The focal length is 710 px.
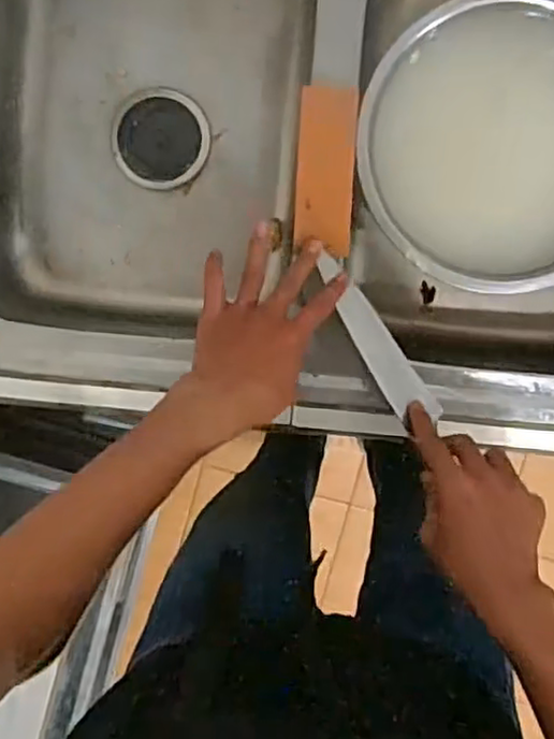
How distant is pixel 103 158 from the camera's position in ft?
2.48

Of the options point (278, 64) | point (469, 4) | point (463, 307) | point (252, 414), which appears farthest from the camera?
point (463, 307)

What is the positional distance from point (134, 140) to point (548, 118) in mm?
422

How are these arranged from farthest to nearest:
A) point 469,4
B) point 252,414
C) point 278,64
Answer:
1. point 278,64
2. point 469,4
3. point 252,414

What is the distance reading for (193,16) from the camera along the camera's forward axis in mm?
732

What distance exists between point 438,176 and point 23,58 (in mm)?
442

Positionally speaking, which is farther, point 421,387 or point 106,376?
point 106,376

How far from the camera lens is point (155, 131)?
2.452 feet

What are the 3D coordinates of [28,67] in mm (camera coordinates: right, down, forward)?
(-259, -318, 717)

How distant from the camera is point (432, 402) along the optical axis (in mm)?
633

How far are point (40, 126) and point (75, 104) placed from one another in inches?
1.75

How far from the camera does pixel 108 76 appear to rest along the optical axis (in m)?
0.74

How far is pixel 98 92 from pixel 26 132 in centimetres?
8.7

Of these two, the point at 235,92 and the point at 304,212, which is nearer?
the point at 304,212

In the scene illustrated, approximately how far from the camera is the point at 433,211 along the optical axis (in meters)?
0.70

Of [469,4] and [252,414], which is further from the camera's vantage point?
[469,4]

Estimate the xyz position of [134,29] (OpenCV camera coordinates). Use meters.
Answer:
(-0.152, -0.366, 0.731)

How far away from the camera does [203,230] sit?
2.551 ft

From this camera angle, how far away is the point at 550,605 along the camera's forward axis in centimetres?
52.9

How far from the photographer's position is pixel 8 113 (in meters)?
0.71

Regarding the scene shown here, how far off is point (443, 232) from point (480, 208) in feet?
0.14

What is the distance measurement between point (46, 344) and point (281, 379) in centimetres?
26.7

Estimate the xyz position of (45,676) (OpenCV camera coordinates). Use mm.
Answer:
(-217, 282, 703)
